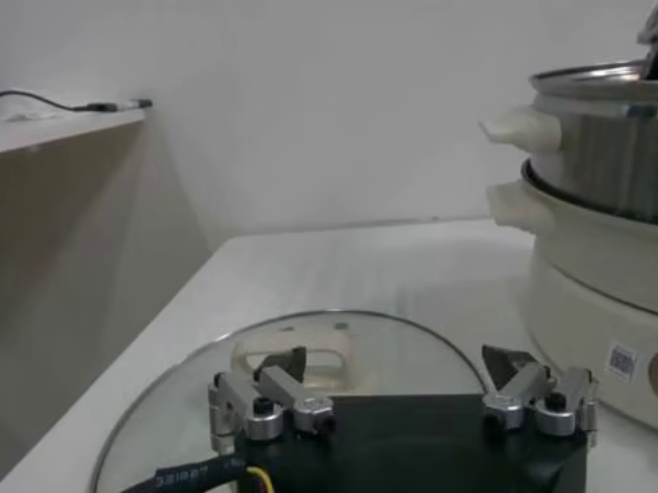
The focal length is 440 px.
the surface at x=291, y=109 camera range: 65.9 cm.
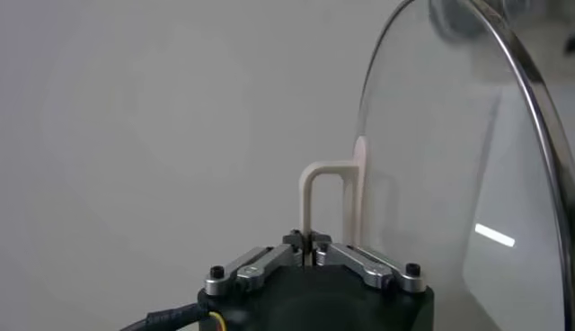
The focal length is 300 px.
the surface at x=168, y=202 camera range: 63.9 cm.
